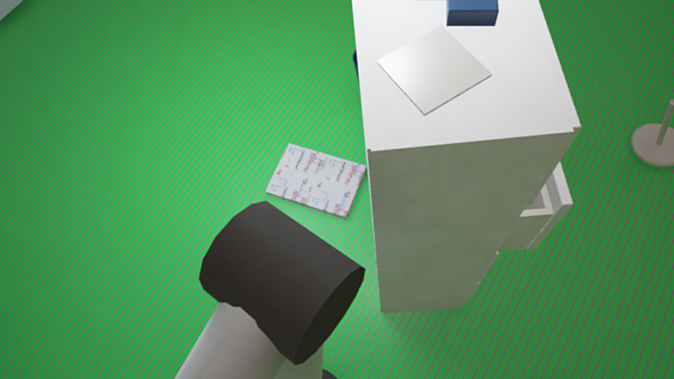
Operator: Is distance camera to the book at <317, 180> smaller than 1500 millimeters? Yes or no?
Robot: Yes
Operator: Find out if the tile at <433, 69> is farther than 320 millimeters from the camera
Yes or no?
Robot: Yes
Operator: Would you say the spot at <635, 137> is behind the block at <472, 13>, depth-wise, from the camera's view? Yes or no?
Robot: Yes
Operator: Along the viewing direction, how far away is the spot at <453, 249>? Answer in millimeters.
Robot: 630 millimeters
Operator: How far is the spot at <375, 284> from where the picture was taken? Answer in millimeters.
Robot: 1015 millimeters
